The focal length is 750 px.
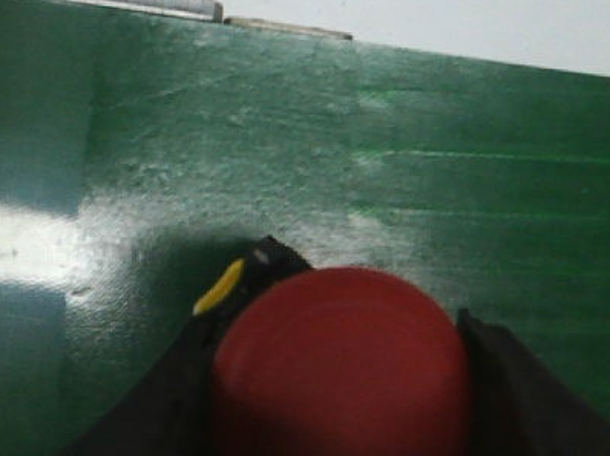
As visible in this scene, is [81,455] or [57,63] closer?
[81,455]

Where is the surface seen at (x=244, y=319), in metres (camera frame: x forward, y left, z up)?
(0.113, 0.009, -0.014)

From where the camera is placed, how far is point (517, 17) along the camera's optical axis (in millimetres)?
269

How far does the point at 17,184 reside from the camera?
179 millimetres

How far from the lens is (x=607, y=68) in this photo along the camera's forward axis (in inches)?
10.67

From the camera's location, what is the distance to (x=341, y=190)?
0.187 m

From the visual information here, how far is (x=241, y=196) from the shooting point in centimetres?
18.4

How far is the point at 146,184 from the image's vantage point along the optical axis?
18.2cm

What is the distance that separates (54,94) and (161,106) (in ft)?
0.081

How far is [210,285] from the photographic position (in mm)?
181

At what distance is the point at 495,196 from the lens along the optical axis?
0.190m

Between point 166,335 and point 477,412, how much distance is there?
90mm

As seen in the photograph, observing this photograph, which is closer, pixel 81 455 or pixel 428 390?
pixel 81 455

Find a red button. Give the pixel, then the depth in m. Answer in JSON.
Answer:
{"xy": [339, 406], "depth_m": 0.104}

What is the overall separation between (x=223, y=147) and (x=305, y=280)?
7.6 centimetres

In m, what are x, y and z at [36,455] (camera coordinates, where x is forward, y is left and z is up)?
(0.175, 0.060, -0.051)

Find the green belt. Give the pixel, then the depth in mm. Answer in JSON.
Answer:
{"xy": [535, 222], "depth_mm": 191}

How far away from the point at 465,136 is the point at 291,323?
0.325 ft

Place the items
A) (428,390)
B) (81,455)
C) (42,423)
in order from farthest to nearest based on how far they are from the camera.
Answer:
(42,423) → (428,390) → (81,455)
